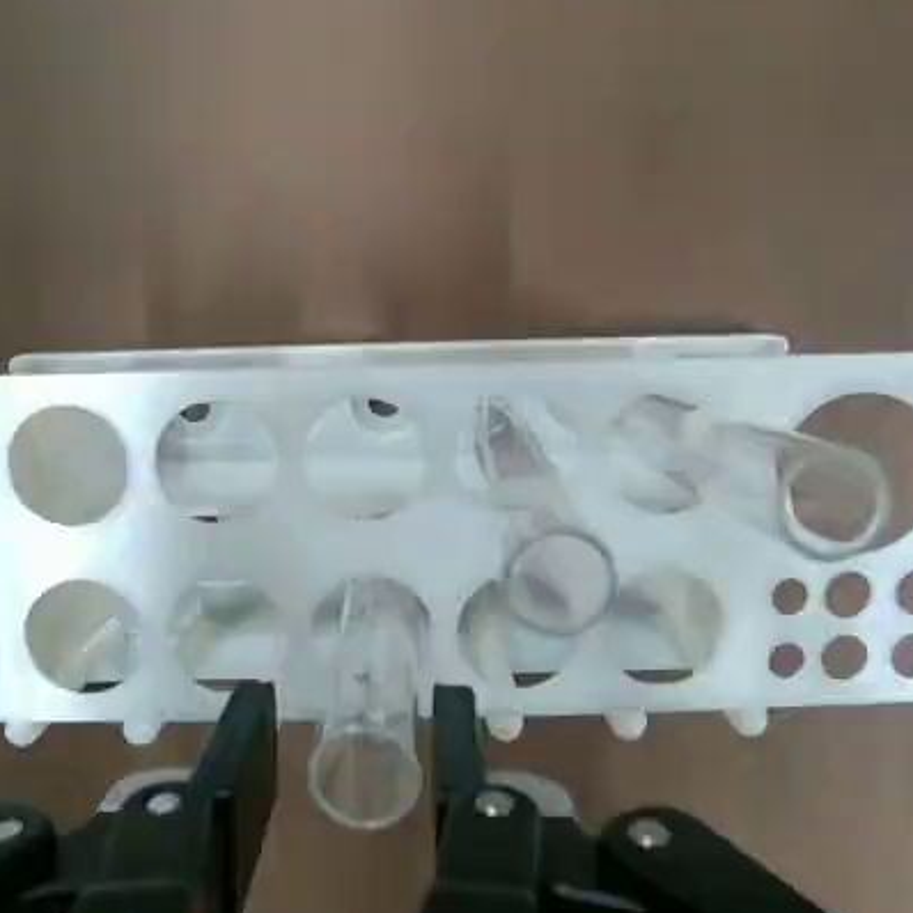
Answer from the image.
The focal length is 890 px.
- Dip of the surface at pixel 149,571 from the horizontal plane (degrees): 1
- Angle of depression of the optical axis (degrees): 80
